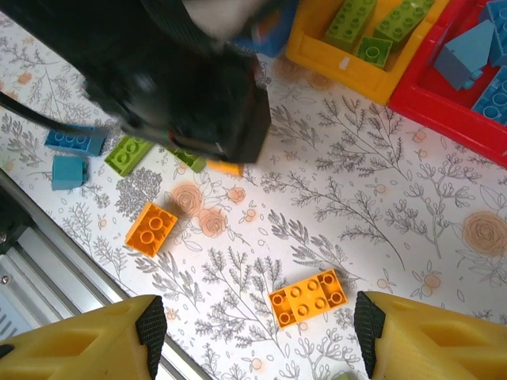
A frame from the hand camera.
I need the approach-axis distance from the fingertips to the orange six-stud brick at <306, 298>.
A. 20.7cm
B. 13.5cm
B
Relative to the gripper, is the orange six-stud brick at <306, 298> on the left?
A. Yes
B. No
B
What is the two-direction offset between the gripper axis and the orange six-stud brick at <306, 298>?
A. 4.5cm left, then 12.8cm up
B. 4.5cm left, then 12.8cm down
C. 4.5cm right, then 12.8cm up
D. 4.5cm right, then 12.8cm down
D
